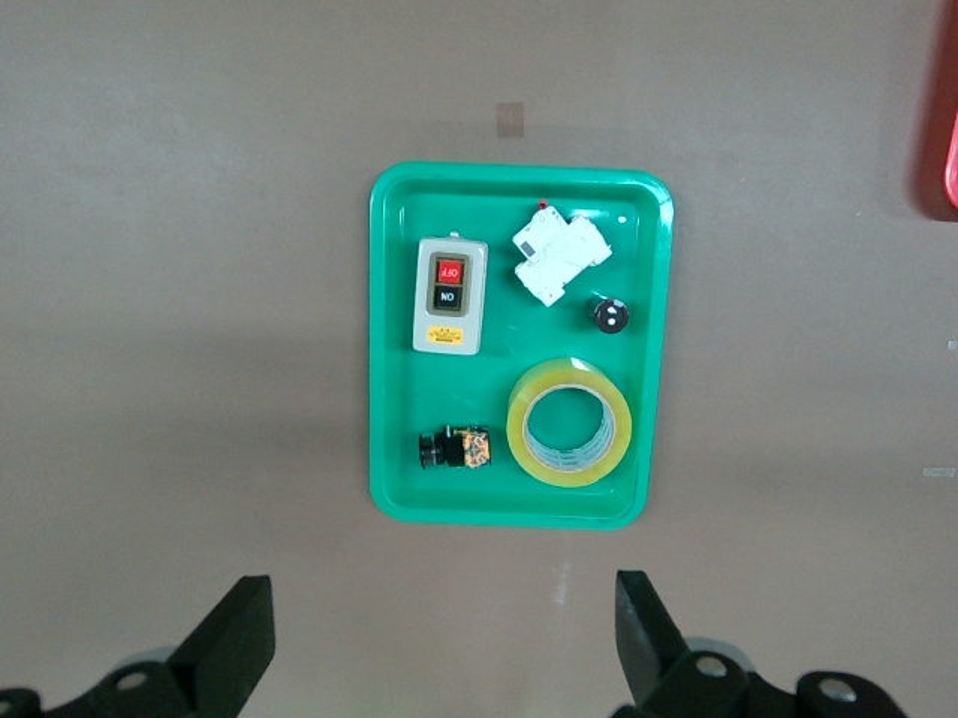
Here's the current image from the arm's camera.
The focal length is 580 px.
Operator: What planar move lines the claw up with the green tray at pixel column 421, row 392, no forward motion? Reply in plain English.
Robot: Roughly 5.1cm to the left and 0.1cm up.
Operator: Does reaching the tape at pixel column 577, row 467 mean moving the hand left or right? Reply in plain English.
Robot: Hmm, right.
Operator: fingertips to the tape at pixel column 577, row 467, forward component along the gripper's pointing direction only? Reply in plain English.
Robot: 36.1cm or so.
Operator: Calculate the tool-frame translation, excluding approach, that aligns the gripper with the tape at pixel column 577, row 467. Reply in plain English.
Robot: It's 9.5cm to the right and 6.3cm down.
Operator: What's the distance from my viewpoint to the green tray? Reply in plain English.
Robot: It's 56.2cm away.
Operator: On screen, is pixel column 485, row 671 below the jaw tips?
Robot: Yes.
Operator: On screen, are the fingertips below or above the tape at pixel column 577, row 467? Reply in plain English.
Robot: In the picture, the fingertips are below the tape at pixel column 577, row 467.
